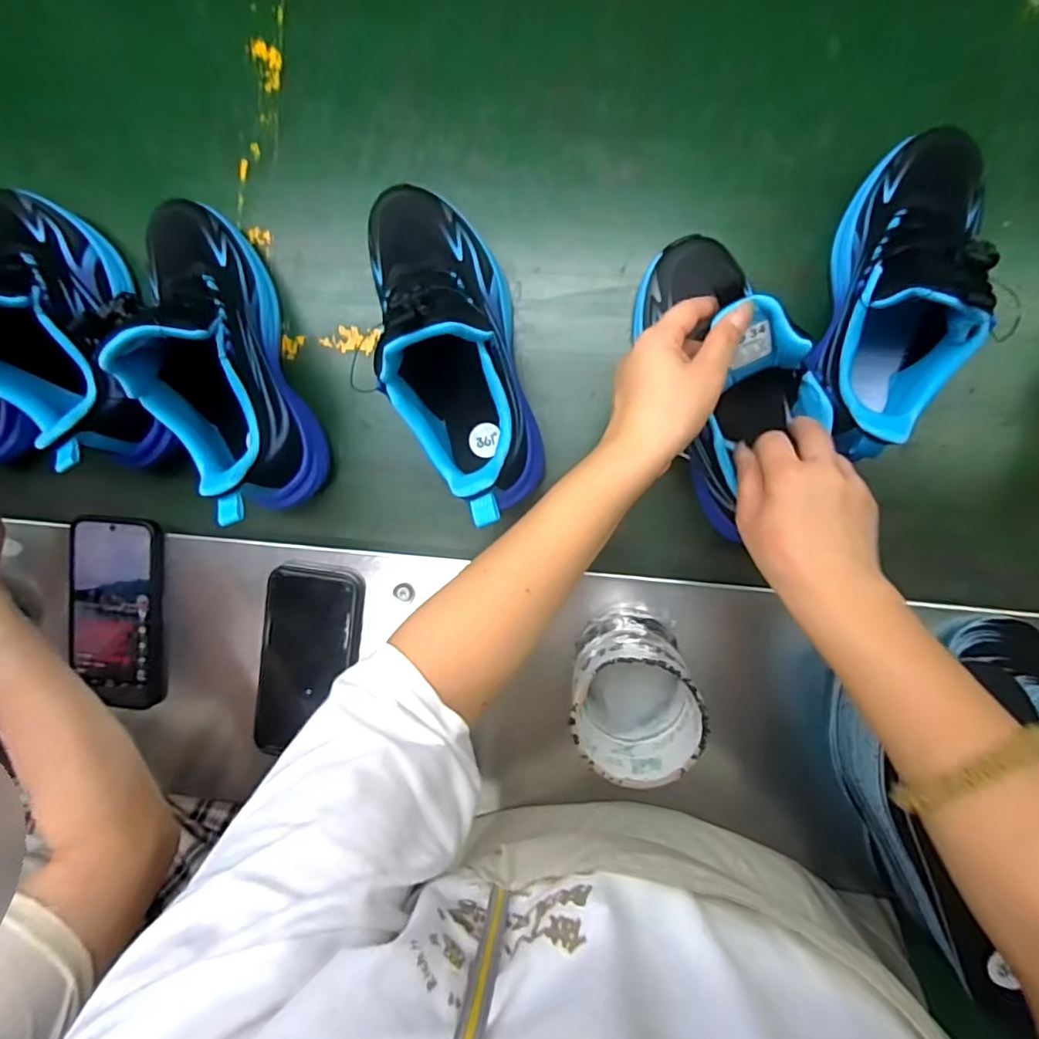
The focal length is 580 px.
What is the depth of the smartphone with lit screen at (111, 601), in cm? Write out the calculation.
Edges: (119, 518), (119, 708)
Actual size across the line of sight ≈ 16.5 cm
Size in the image = 708 − 518 = 190 px
Distance = focal length × actual size / size in the image = 580 × 16.5 / 190 = 50.4 cm
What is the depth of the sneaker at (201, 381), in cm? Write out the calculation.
Edges: (147, 228), (330, 474)
Actual size across the line of sight ≈ 23.3 cm
Size in the image = √((330 − 147)² + (474 − 228)²) = 307 px
Distance = focal length × actual size / size in the image = 580 × 23.3 / 307 = 44.0 cm
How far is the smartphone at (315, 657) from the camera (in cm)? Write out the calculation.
Edges: (294, 565), (277, 755)
Actual size across the line of sight ≈ 16.2 cm
Size in the image = √((294 − 277)² + (755 − 565)²) = 191 px
Distance = focal length × actual size / size in the image = 580 × 16.2 / 191 = 49.2 cm
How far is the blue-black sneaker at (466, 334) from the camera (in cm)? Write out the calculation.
Edges: (406, 183), (482, 527)
Actual size across the line of sight ≈ 25.4 cm
Size in the image = √((482 − 406)² + (527 − 183)²) = 352 px
Distance = focal length × actual size / size in the image = 580 × 25.4 / 352 = 41.9 cm
